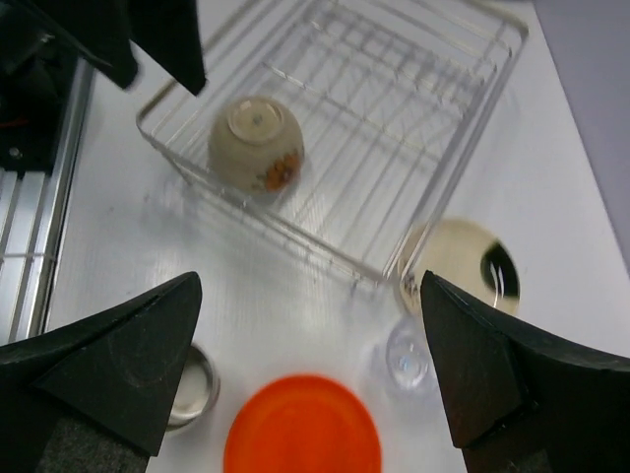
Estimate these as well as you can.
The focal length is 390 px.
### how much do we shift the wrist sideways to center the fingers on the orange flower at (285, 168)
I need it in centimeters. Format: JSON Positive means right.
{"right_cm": -3.8}

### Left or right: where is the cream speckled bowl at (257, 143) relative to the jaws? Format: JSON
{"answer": "left"}

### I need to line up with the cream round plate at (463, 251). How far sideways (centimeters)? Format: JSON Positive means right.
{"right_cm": 18.0}

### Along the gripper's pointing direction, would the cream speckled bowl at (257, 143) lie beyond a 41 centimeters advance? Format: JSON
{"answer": false}

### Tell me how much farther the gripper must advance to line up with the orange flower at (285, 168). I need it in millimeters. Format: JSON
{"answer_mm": 256}

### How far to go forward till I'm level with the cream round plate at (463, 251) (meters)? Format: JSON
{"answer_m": 0.215}

